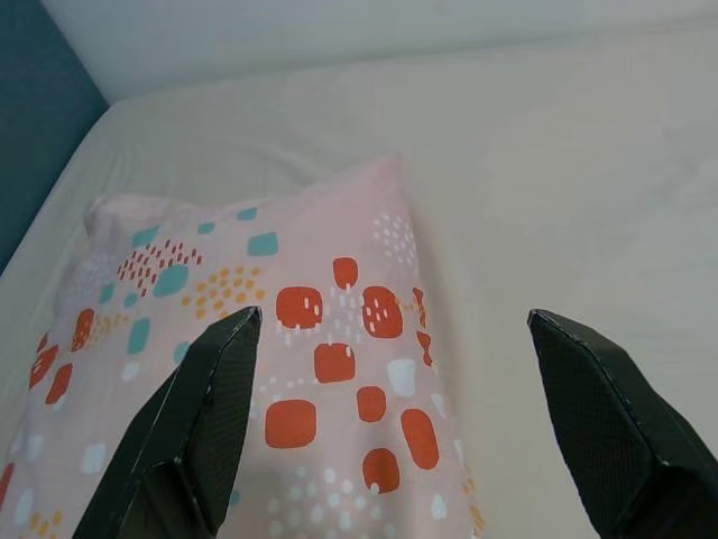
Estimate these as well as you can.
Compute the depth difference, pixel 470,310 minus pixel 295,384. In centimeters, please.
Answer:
~18.4 cm
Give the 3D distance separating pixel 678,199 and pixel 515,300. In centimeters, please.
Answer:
~23.6 cm
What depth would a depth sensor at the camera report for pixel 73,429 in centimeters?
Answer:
~27.9 cm
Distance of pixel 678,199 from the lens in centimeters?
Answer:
~50.7 cm
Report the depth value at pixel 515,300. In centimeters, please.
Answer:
~44.9 cm
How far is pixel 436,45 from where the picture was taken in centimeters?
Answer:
~82.4 cm
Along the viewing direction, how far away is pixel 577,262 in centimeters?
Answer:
~46.8 cm
